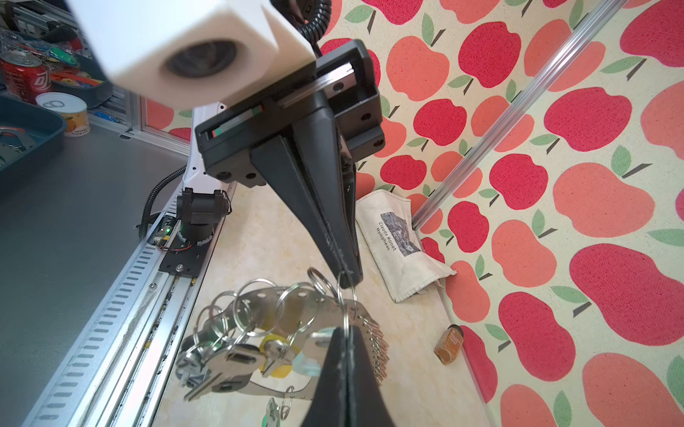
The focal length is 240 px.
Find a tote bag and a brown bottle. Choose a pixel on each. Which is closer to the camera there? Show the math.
Tote bag: pixel (395, 240), depth ≈ 77.1 cm
Brown bottle: pixel (450, 343), depth ≈ 63.9 cm
Compare the depths: 63.9 < 77.1
Answer: brown bottle
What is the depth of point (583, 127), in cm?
61.5
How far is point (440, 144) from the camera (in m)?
0.843
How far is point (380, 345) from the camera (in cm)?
16.4
